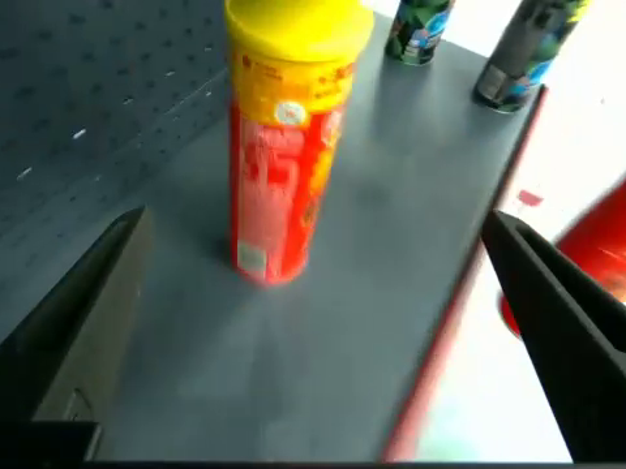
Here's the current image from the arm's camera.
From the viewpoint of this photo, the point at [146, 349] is 30.4 centimetres away.
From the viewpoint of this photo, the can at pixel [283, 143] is 23.5 centimetres away.
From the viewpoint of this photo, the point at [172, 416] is 28.0 centimetres away.
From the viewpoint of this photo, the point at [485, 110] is 54.4 centimetres away.
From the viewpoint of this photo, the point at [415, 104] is 53.6 centimetres away.
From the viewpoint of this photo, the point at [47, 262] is 33.5 centimetres away.
